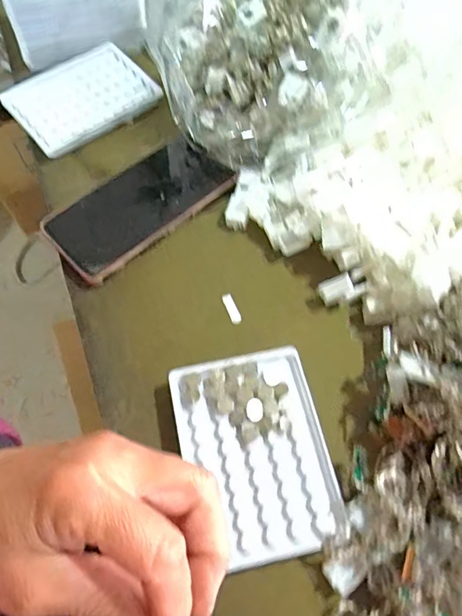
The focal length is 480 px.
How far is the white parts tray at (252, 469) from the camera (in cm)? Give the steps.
Endpoints: (227, 358), (288, 560)
Actual span ≈ 14.2 cm
Span in the image = √((288 − 227)² + (560 − 358)²) = 211 px
Depth = focal length × actual span / span in the image = 480 × 14.2 / 211 = 32.3 cm
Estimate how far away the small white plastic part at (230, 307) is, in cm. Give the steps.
Endpoints: (225, 294), (238, 324)
Actual span ≈ 2.6 cm
Span in the image = √((238 − 225)² + (324 − 294)²) = 33 px
Depth = focal length × actual span / span in the image = 480 × 2.6 / 33 = 37.8 cm
